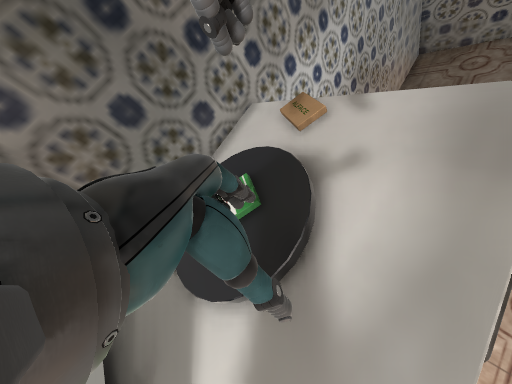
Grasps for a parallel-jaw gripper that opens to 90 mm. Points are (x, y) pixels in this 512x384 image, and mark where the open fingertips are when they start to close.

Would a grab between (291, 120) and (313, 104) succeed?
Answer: No

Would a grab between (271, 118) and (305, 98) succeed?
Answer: No

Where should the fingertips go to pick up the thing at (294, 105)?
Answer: [[285, 125], [320, 98]]

